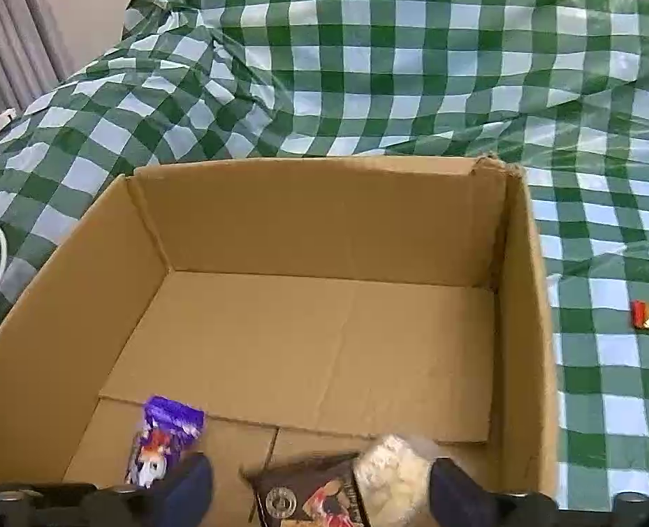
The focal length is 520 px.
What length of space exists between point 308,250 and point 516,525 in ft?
1.03

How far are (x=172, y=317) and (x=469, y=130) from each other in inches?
13.22

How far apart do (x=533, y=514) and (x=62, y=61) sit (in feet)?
3.57

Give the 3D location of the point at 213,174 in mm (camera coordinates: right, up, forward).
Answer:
(-77, 63, 356)

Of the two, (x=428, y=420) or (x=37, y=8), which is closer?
(x=428, y=420)

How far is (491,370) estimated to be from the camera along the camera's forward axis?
11.89 inches

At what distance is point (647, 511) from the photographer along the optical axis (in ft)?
0.24

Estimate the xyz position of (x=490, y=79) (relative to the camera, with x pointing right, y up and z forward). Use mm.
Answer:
(175, 201, 517)

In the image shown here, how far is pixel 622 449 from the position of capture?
0.27 meters

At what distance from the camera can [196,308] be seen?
0.39 m

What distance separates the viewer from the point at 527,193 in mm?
275

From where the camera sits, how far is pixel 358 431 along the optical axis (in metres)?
0.29

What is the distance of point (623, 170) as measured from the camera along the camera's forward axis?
484 millimetres

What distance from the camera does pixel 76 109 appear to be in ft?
1.41

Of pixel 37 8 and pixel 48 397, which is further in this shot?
pixel 37 8

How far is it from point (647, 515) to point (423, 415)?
0.22 metres

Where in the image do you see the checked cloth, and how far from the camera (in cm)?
(641,85), 46.2 cm

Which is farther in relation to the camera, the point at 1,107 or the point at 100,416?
the point at 1,107
